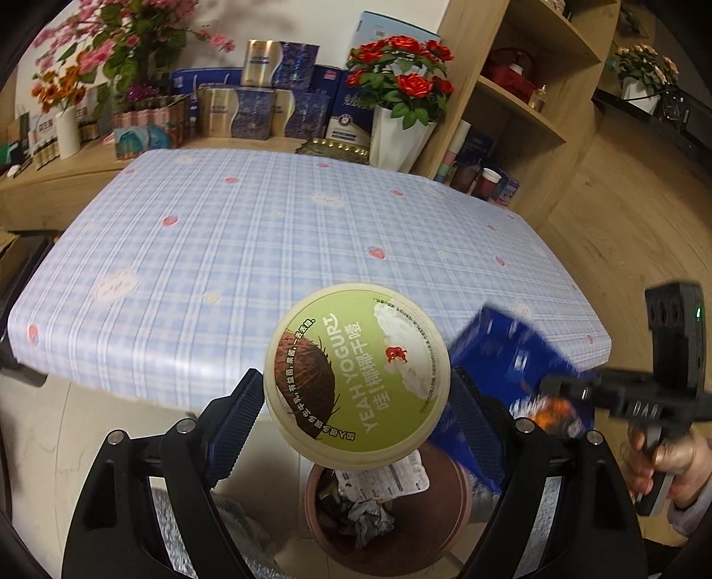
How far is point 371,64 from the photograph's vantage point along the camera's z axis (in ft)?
1.59

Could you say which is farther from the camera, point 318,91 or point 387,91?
point 318,91

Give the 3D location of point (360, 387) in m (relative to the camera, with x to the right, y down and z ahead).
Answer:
(0.002, 0.036, 0.104)

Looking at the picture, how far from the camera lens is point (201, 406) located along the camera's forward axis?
0.21 metres

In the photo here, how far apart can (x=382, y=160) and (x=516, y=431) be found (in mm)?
754

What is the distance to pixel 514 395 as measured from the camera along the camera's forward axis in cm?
17.7

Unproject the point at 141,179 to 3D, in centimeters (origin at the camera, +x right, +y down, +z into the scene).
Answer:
(-42.9, -23.4, 38.9)

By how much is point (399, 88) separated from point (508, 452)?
693 mm

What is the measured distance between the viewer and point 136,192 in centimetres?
36.0

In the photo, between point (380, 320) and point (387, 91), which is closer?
point (380, 320)

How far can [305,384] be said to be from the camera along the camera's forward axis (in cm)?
10.3

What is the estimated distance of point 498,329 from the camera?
169 millimetres

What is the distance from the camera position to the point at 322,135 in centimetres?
80.8

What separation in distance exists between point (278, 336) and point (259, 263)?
0.24 m

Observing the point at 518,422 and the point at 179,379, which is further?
the point at 179,379

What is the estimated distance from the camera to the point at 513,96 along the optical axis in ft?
1.64

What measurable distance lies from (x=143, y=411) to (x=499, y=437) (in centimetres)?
80.8

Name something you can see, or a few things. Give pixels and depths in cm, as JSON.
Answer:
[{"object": "yogurt tub", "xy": [356, 379], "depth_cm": 10.6}, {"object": "blue checked tabletop", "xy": [267, 249], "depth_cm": 34.8}, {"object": "brown bin", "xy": [459, 503], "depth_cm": 32.4}, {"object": "blue packet", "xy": [503, 356], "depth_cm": 17.3}]
